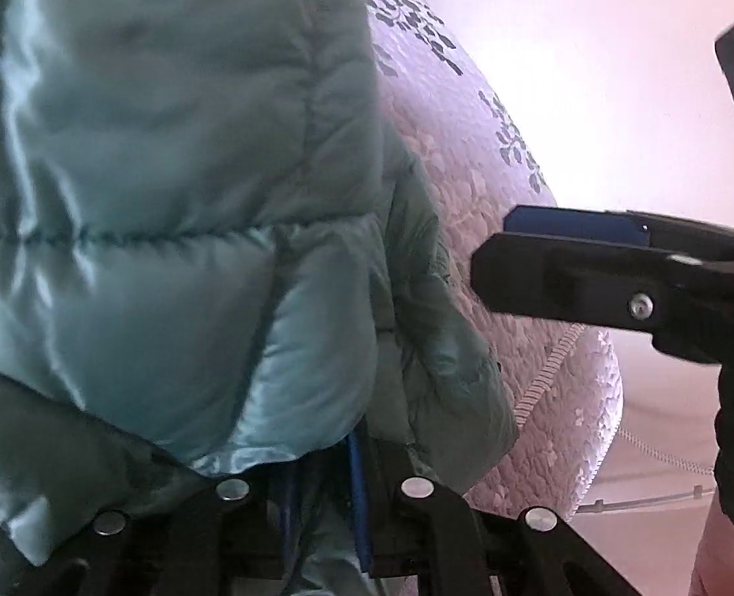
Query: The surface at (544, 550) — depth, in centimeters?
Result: 5.9
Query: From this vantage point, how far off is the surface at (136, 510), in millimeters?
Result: 64
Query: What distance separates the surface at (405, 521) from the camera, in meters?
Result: 0.071
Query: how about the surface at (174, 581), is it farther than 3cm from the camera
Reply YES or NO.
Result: YES
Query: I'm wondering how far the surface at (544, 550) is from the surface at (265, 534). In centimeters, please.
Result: 5.3
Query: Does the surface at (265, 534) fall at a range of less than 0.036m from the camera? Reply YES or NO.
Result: NO
